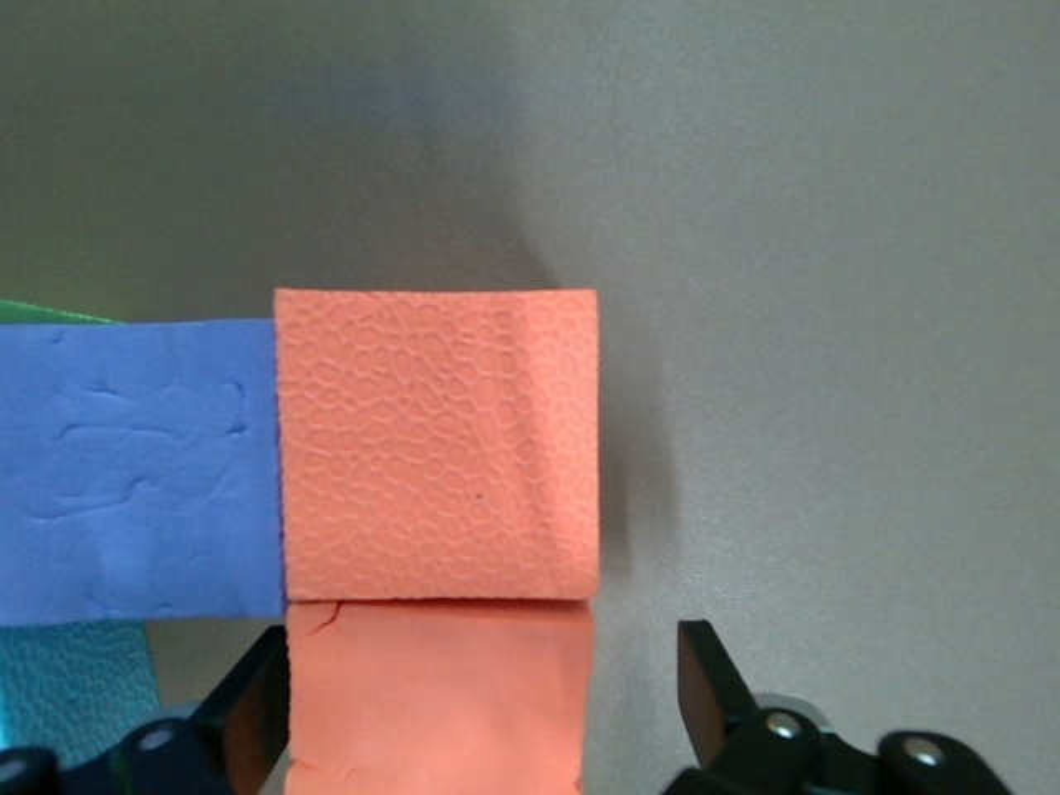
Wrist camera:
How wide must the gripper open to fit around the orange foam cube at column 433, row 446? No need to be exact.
2 inches
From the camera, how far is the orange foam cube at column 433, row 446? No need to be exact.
5 inches
